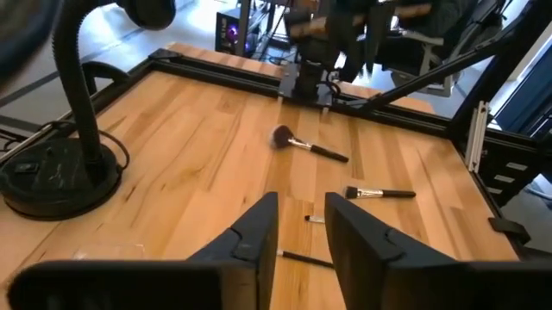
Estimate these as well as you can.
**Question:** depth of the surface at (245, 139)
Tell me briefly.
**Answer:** 52.0 centimeters from the camera.

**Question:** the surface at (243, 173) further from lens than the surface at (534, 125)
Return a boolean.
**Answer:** false

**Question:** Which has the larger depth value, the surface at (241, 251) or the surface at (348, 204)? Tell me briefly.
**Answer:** It's the surface at (348, 204).

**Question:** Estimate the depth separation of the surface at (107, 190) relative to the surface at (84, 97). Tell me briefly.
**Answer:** 5.4 centimeters.

